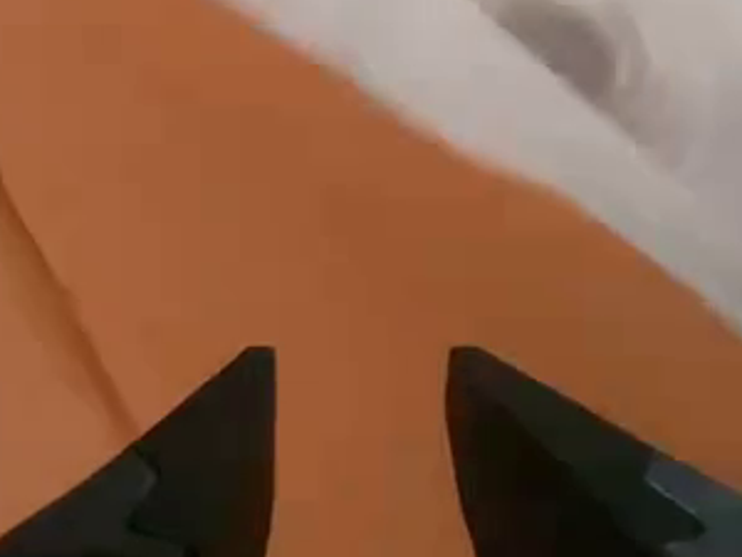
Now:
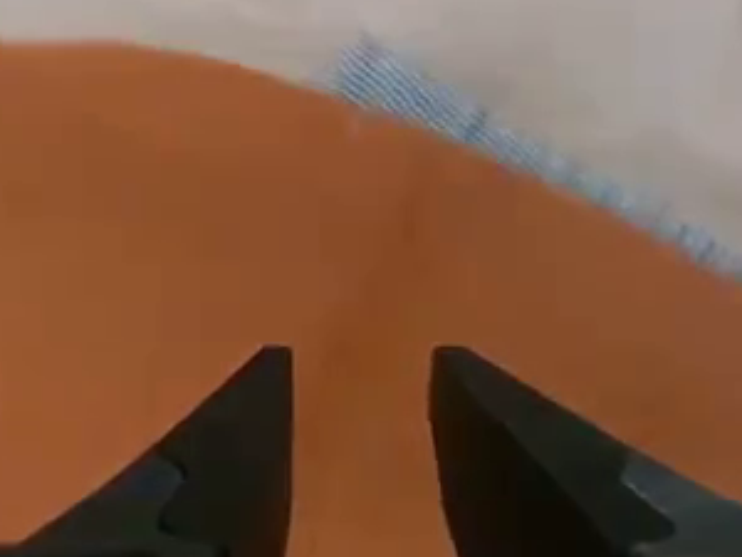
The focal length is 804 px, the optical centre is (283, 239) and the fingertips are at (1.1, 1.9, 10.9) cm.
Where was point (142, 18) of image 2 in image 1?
[596, 183]
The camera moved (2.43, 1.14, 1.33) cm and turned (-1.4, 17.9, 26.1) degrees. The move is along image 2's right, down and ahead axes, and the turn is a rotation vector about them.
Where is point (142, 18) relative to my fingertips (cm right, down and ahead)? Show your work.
Same point in image 1: (596, 183)
Lens distortion: small
Without the rotation = (596, 183) rotated by (1.4, -17.9, -26.1) degrees = (283, 98)
Shift in x = 283 - 142 = 141 px
Pixels from centre = 283 - 283 = 0 px
Depth = (focal length * move right - pixels from centre * move ahead) / shift = (804 * 2.43 - 0 * 1.33) / 141 = (1953.72 - 0) / 141 = 1953.72 / 141 = 13.9 cm
Right of the camera = (x - centre x) * depth / focal length = (142 - 283) * 13.9 / 804 = -2.4 cm
Down from the camera = (y - centre y) * depth / focal length = (18 - 239) * 13.9 / 804 = -3.8 cm
From the fingertips = (right, down, depth) - fingertips = (-2.4, -3.8, 13.9) - (1.1, 1.9, 10.9) = (-3.5, -5.7, 3.0) cm
Between the fingers? no
